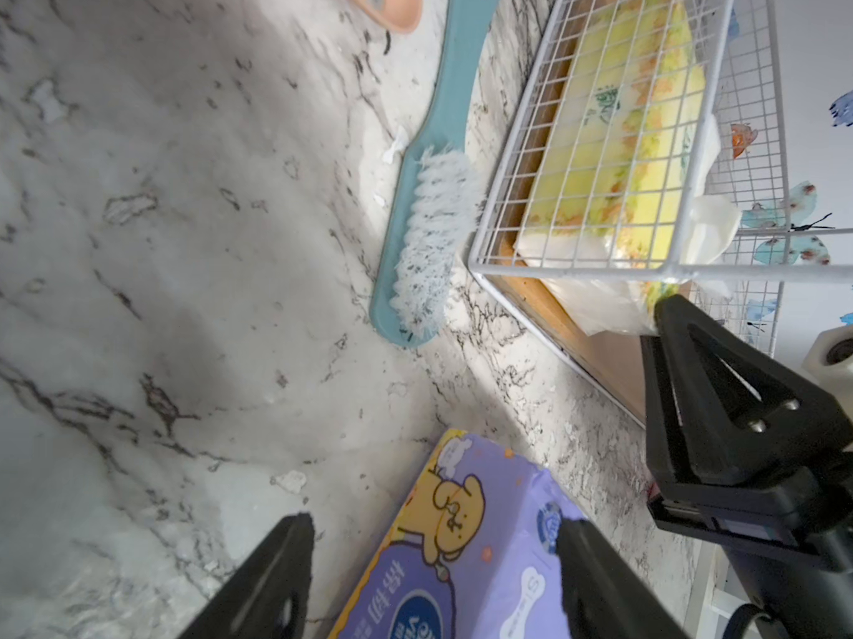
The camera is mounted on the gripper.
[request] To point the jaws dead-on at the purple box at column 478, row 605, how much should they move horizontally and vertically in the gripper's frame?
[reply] right by 12 mm; down by 37 mm
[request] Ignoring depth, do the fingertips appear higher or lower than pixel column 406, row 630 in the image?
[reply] higher
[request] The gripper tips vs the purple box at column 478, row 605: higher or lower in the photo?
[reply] higher
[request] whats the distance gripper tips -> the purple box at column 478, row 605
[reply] 40 mm
